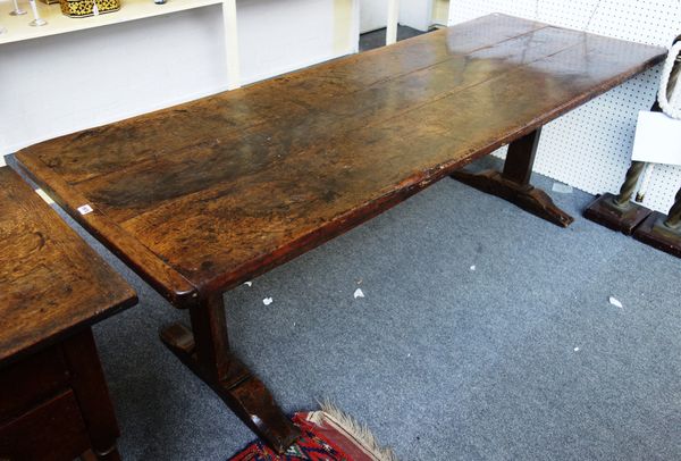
Input: What is the depth value of the wooden base block seen at (237,392)? Roughly is fine.
Output: 2.7 metres
